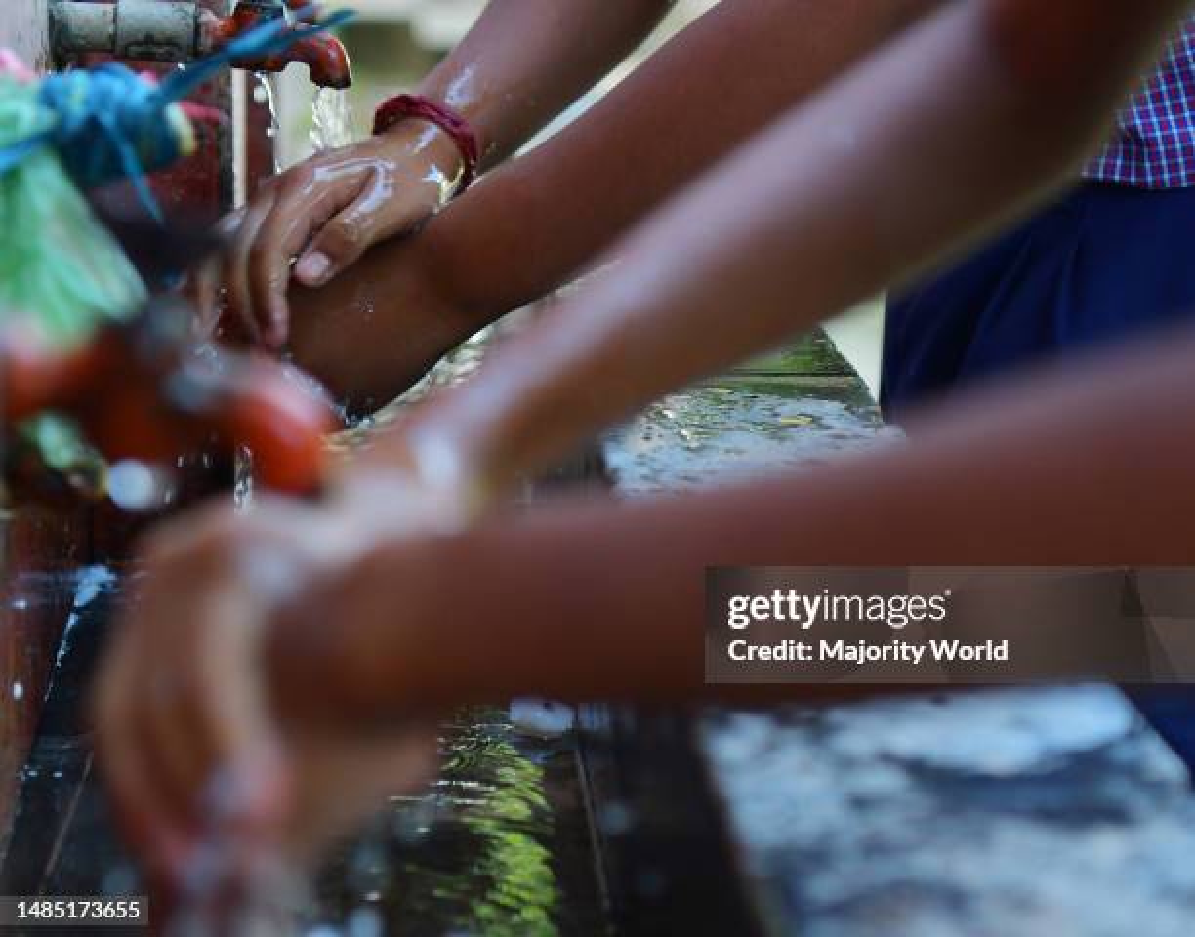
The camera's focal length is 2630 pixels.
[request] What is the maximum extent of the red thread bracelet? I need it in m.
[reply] 0.050
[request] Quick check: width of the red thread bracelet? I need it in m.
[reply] 0.009
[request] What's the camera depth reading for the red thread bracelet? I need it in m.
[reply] 1.194
